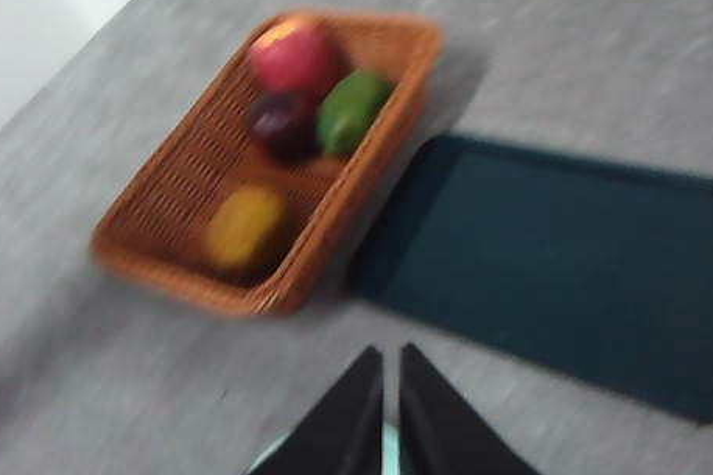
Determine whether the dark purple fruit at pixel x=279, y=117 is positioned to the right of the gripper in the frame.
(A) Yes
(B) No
(B)
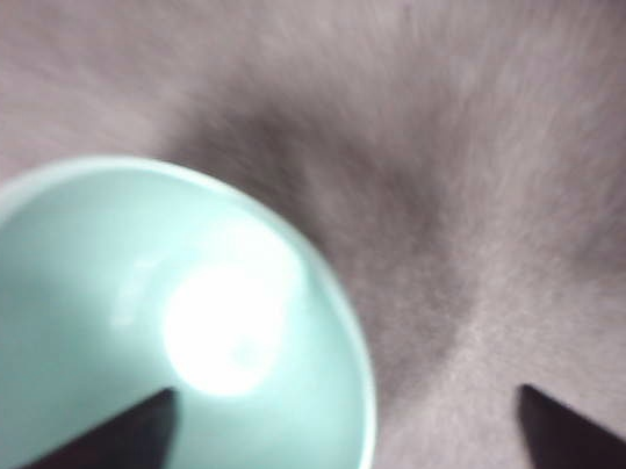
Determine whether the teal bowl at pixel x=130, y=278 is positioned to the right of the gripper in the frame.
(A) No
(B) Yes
(A)
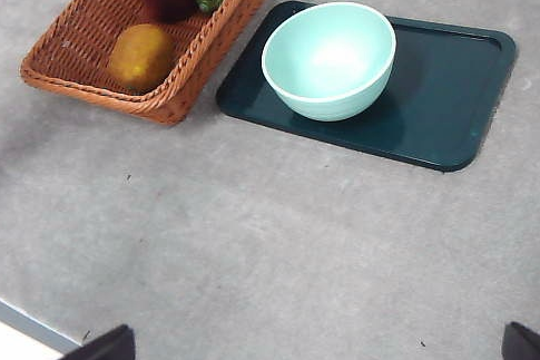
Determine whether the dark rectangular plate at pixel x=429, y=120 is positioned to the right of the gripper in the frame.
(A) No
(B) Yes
(B)
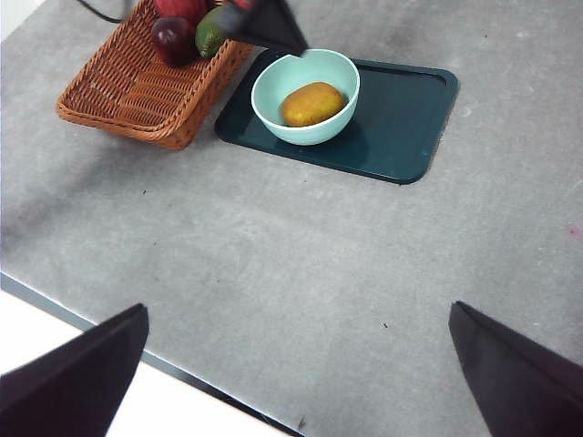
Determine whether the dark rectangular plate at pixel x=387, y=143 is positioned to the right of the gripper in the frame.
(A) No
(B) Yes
(B)
